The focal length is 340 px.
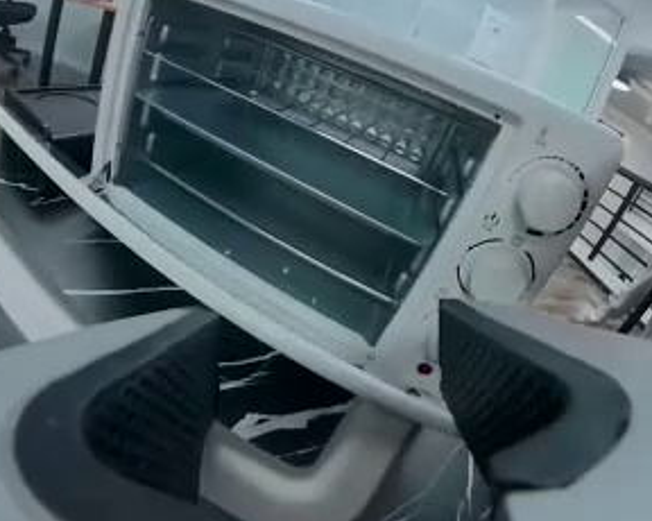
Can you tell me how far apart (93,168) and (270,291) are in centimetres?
22.9

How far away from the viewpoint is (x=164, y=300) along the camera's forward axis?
296mm

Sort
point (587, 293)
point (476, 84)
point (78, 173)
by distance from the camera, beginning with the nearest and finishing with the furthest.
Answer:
point (476, 84)
point (78, 173)
point (587, 293)

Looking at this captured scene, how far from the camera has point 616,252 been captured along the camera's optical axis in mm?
2373

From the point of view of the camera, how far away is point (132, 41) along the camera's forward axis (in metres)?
0.240

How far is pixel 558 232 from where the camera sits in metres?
0.201

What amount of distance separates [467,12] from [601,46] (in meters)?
1.515

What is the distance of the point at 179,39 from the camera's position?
0.861 ft

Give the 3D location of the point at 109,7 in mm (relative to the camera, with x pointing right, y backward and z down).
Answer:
(-1211, -1304, -1260)

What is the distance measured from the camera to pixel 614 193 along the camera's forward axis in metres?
2.552

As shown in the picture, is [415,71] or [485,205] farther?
[485,205]

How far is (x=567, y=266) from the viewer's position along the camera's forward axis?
8.442 feet

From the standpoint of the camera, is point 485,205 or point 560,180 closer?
point 560,180

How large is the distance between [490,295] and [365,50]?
0.614ft

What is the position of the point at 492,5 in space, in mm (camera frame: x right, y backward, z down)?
(1398, -2052, -1957)

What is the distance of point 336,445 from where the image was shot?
0.860ft

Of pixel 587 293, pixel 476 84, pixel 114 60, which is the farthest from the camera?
pixel 587 293

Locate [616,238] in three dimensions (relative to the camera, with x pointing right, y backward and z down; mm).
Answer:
(2370, -2367, -2)

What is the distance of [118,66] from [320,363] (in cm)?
31.0

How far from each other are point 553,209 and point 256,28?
0.248 metres

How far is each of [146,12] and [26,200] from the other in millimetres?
236

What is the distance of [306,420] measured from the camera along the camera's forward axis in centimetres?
27.1

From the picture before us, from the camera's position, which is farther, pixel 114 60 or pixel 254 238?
pixel 254 238
